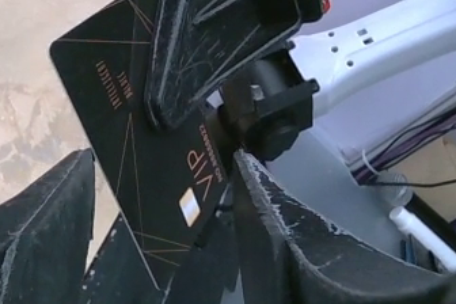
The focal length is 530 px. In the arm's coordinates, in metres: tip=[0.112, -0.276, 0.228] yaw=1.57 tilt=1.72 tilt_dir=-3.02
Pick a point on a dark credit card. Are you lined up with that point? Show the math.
Dark credit card: at (164, 175)
Going straight down, the gripper lands at: (137, 186)
Error right in the picture: about 0.010 m
Error up in the picture: about 0.010 m
Picture right, in the arm's axes = (cos(yaw), sin(yaw)) = (cos(1.57), sin(1.57)) = (0.001, 1.000)
Picture up, in the arm's axes = (-sin(yaw), cos(yaw)) = (-1.000, 0.001)
Move = error right * picture right + error up * picture up = 0.010 * (0.001, 1.000) + 0.010 * (-1.000, 0.001) = (-0.010, 0.010) m
New position = tip + move = (0.112, -0.276) + (-0.010, 0.010) = (0.102, -0.266) m
Distance to move = sqrt((-0.010)^2 + 0.010^2) = 0.014 m
Lined up (within 0.02 m)? 0.014 < 0.02, so yes
